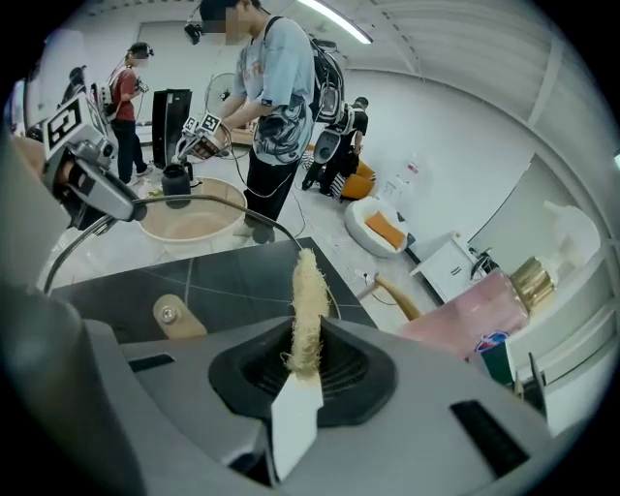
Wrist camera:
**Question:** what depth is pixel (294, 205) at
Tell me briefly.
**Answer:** Pixel (294, 205) lies at roughly 1.89 meters from the camera.

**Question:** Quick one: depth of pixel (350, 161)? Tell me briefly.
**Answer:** The camera is separated from pixel (350, 161) by 2.12 meters.

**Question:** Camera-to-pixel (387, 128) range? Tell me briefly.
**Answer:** From where the picture was taken, pixel (387, 128) is about 2.05 meters away.

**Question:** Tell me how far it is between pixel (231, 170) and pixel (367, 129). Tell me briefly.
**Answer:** The segment joining pixel (231, 170) and pixel (367, 129) has a length of 2.69 meters.

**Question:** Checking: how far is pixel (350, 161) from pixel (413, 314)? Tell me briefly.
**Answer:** distance from pixel (350, 161) to pixel (413, 314) is roughly 2.39 meters

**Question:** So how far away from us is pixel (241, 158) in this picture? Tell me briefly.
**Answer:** Looking through the camera, pixel (241, 158) is about 2.47 meters away.

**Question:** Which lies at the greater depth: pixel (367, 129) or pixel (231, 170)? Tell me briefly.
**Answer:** Seen from the camera, of pixel (367, 129) and pixel (231, 170) the further one is pixel (367, 129).

